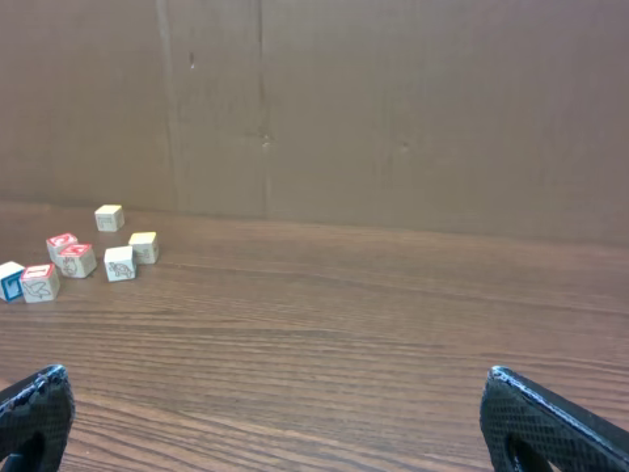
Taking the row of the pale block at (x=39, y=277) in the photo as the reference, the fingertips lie below it.
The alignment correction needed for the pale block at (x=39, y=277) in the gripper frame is 25.3 cm left and 15.9 cm down.
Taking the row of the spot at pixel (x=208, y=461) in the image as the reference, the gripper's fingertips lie above it.
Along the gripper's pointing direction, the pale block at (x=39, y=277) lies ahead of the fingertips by 31.9 cm.
